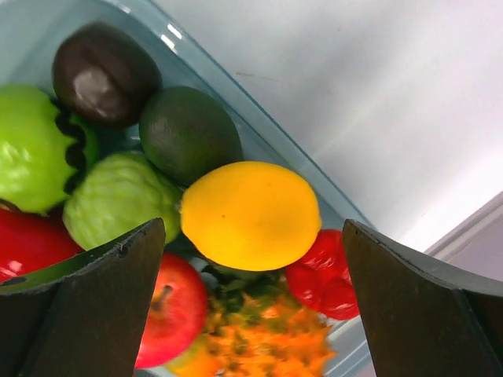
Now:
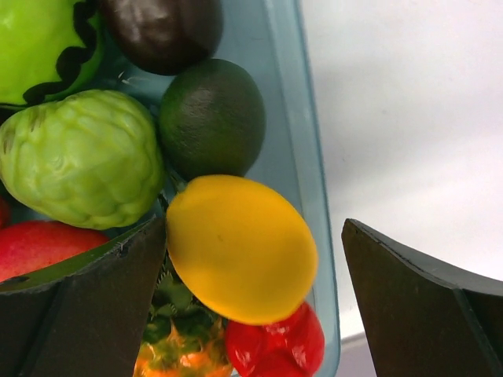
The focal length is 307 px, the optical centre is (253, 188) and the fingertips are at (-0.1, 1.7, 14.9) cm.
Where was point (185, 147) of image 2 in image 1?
[172, 166]
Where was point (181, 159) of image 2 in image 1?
[178, 175]
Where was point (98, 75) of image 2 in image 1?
[103, 148]
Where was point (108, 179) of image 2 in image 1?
[131, 217]
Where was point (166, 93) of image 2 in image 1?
[140, 136]
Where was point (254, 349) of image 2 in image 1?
[312, 286]
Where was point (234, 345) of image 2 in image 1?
[297, 289]
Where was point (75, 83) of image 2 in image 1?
[88, 164]
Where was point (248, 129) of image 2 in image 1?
[203, 129]
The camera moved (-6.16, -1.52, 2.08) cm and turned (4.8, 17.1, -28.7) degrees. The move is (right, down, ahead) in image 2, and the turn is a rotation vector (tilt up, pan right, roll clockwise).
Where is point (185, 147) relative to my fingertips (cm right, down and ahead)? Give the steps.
In image 1: (172, 166)
Lens distortion: small
Corrected for the turn = (172, 166) rotated by (-4.8, -17.1, 28.7) degrees = (85, 125)
Disparity in x = 85 − 185 = -100 px
Pixels from centre = 85 − 253 = -168 px
Depth = (focal length × move right − pixels from centre × move ahead) / disparity = (307 × (-6.16) − (-168) × 2.08) / (-100) = (-1891.12 − (-349.44)) / (-100) = -1541.68 / (-100) = 15.4 cm
Right of the camera = (x − centre x) × depth / focal length = (185 − 253) × 15.4 / 307 = -3.4 cm
Down from the camera = (y − centre y) × depth / focal length = (147 − 188) × 15.4 / 307 = -2.1 cm
Offset = (right, down, depth) − fingertips = (-3.4, -2.1, 15.4) − (-0.1, 1.7, 14.9) = (-3.3, -3.8, 0.5) cm
If I closed now, would that point be between the fingertips? no
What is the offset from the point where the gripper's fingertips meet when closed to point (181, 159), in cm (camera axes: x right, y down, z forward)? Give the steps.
In image 1: (178, 175)
Lens distortion: small
Corrected for the turn = (178, 175) rotated by (-4.8, -17.1, 28.7) degrees = (86, 137)
Disparity in x = 86 − 181 = -95 px
Pixels from centre = 86 − 253 = -167 px
Depth = (focal length × move right − pixels from centre × move ahead) / disparity = (307 × (-6.16) − (-167) × 2.08) / (-95) = (-1891.12 − (-347.36)) / (-95) = -1543.76 / (-95) = 16.3 cm
Right of the camera = (x − centre x) × depth / focal length = (181 − 253) × 16.3 / 307 = -3.8 cm
Down from the camera = (y − centre y) × depth / focal length = (159 − 188) × 16.3 / 307 = -1.5 cm
Offset = (right, down, depth) − fingertips = (-3.8, -1.5, 16.3) − (-0.1, 1.7, 14.9) = (-3.7, -3.2, 1.4) cm
If I closed now, would that point be between the fingertips? no
